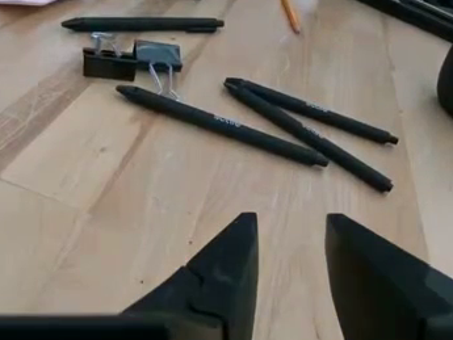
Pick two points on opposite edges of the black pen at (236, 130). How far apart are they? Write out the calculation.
Actual size ≈ 14.5 cm
Endpoints: (116, 88), (327, 163)
Size in the image = √((327 − 116)² + (163 − 88)²) = 224 px
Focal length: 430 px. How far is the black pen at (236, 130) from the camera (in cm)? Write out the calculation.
Distance = focal length × actual size ÷ size in the image = 430 × 14.5 ÷ 224 = 27.8 cm
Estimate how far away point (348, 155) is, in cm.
29.7
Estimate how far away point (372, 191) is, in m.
0.29
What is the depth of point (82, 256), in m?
0.18
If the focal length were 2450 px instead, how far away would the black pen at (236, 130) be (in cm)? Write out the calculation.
Distance = focal length × actual size ÷ size in the image = 2450 × 14.5 ÷ 224 = 158.6 cm
